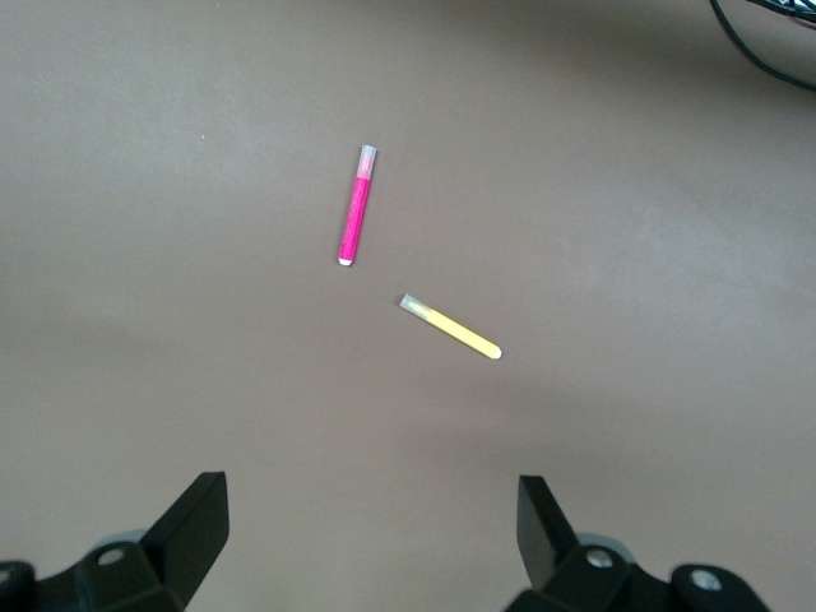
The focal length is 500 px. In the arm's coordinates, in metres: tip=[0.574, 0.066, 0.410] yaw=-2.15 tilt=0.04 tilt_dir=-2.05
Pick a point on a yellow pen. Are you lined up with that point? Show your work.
Yellow pen: pixel (412, 305)
Spot straight below the gripper: (384, 319)
Error right in the image ≈ 0.033 m
Error up in the image ≈ 0.017 m
Image right, in the arm's axes = (cos(yaw), sin(yaw)) = (cos(-2.15), sin(-2.15)) = (-0.547, -0.837)
Image up, in the arm's axes = (-sin(yaw), cos(yaw)) = (0.837, -0.547)
Move = error right * image right + error up * image up = 0.033 * (-0.547, -0.837) + 0.017 * (0.837, -0.547) = (-0.004, -0.037) m
Goal = tip + move = (0.574, 0.066) + (-0.004, -0.037) = (0.570, 0.029) m
Length of the move = sqrt((-0.004)^2 + (-0.037)^2) = 0.037 m
Lined up (within 0.02 m)? 0.037 >= 0.02, so no
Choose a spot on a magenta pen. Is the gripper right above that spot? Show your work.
Magenta pen: pixel (366, 156)
Spot straight below the gripper: (384, 319)
Error right in the image ≈ -0.015 m
Error up in the image ≈ 0.184 m
Image right, in the arm's axes = (cos(yaw), sin(yaw)) = (cos(-2.15), sin(-2.15)) = (-0.547, -0.837)
Image up, in the arm's axes = (-sin(yaw), cos(yaw)) = (0.837, -0.547)
Move = error right * image right + error up * image up = -0.015 * (-0.547, -0.837) + 0.184 * (0.837, -0.547) = (0.162, -0.088) m
Goal = tip + move = (0.574, 0.066) + (0.162, -0.088) = (0.736, -0.022) m
Length of the move = sqrt(0.162^2 + (-0.088)^2) = 0.184 m
Lined up (within 0.02 m)? 0.184 >= 0.02, so no
